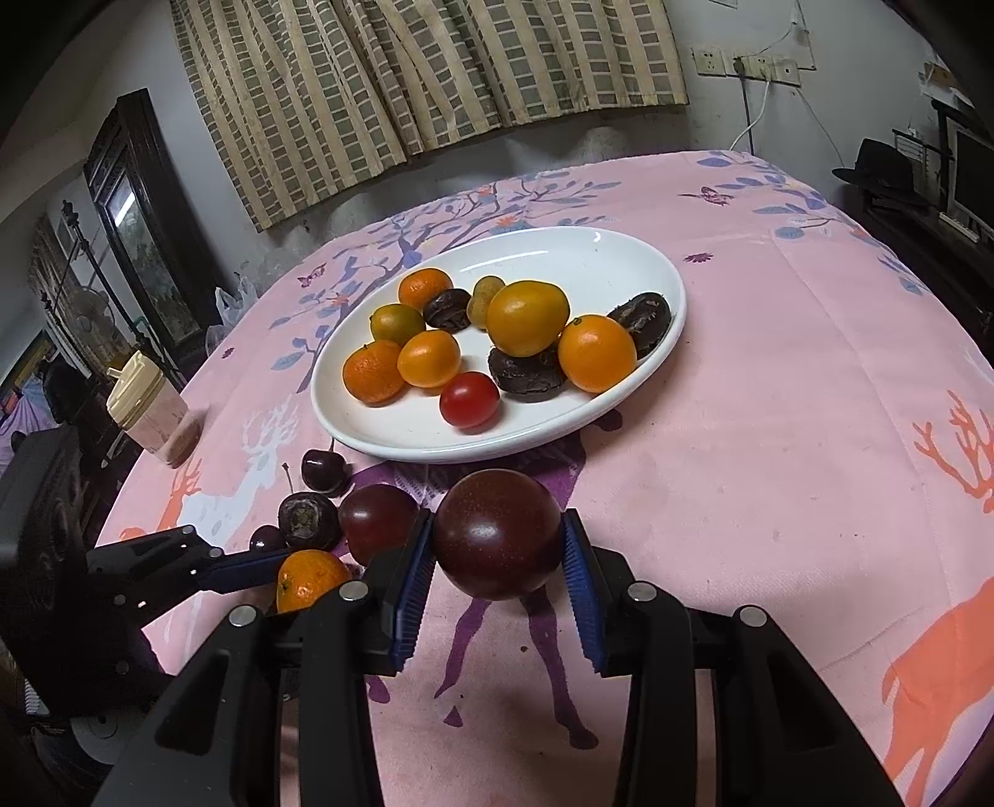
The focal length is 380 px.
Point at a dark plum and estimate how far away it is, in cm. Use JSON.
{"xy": [499, 534], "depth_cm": 9.9}
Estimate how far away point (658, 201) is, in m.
0.373
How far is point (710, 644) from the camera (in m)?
0.064
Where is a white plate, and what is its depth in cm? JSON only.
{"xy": [620, 261], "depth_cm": 26.3}
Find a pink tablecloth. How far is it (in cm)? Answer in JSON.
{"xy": [776, 447], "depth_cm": 14.3}
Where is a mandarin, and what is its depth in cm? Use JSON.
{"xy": [307, 581], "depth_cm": 13.9}
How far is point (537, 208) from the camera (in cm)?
43.9
